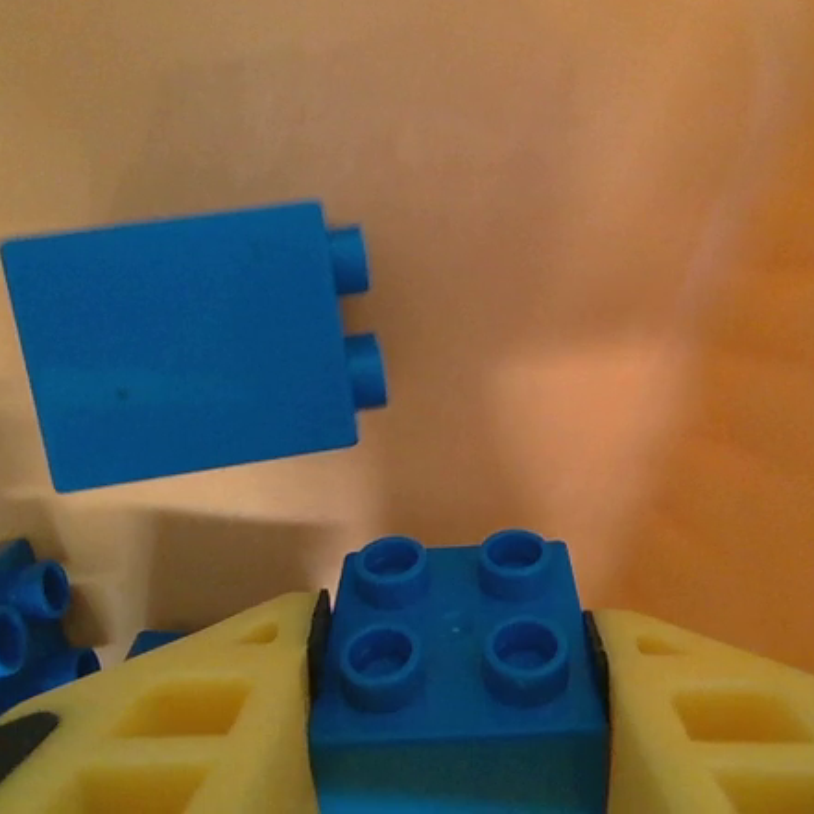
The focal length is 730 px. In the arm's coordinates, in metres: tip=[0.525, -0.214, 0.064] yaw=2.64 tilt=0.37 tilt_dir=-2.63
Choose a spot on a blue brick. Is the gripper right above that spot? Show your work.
Blue brick: pixel (454, 658)
Going straight down, the gripper lands at: (462, 642)
Error right in the picture ≈ -0.003 m
Error up in the picture ≈ 0.003 m
Picture right, in the arm's axes = (cos(yaw), sin(yaw)) = (cos(2.64), sin(2.64)) = (-0.877, 0.481)
Picture up, in the arm's axes = (-sin(yaw), cos(yaw)) = (-0.481, -0.877)
Move = error right * picture right + error up * picture up = -0.003 * (-0.877, 0.481) + 0.003 * (-0.481, -0.877) = (0.001, -0.004) m
Goal = tip + move = (0.525, -0.214) + (0.001, -0.004) = (0.526, -0.218) m
Distance to move = sqrt(0.001^2 + (-0.004)^2) = 0.004 m
Lined up (within 0.02 m)? 0.004 < 0.02, so yes
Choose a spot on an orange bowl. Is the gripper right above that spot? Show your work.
Orange bowl: pixel (709, 205)
Going straight down, the gripper lands at: (462, 642)
Error right in the picture ≈ 0.052 m
Error up in the picture ≈ 0.059 m
Picture right, in the arm's axes = (cos(yaw), sin(yaw)) = (cos(2.64), sin(2.64)) = (-0.877, 0.481)
Picture up, in the arm's axes = (-sin(yaw), cos(yaw)) = (-0.481, -0.877)
Move = error right * picture right + error up * picture up = 0.052 * (-0.877, 0.481) + 0.059 * (-0.481, -0.877) = (-0.074, -0.027) m
Goal = tip + move = (0.525, -0.214) + (-0.074, -0.027) = (0.451, -0.241) m
Distance to move = sqrt((-0.074)^2 + (-0.027)^2) = 0.079 m
Lined up (within 0.02 m)? 0.079 >= 0.02, so no
